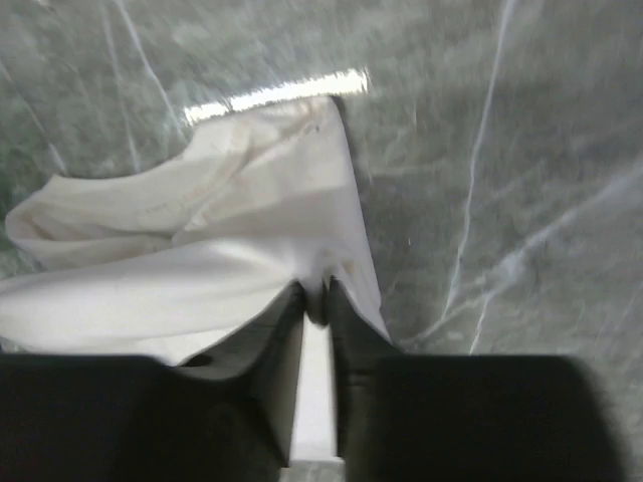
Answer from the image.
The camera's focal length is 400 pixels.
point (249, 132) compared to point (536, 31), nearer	point (536, 31)
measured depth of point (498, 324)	22 cm
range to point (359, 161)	21 cm
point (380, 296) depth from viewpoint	24 cm
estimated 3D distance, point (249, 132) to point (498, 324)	18 cm
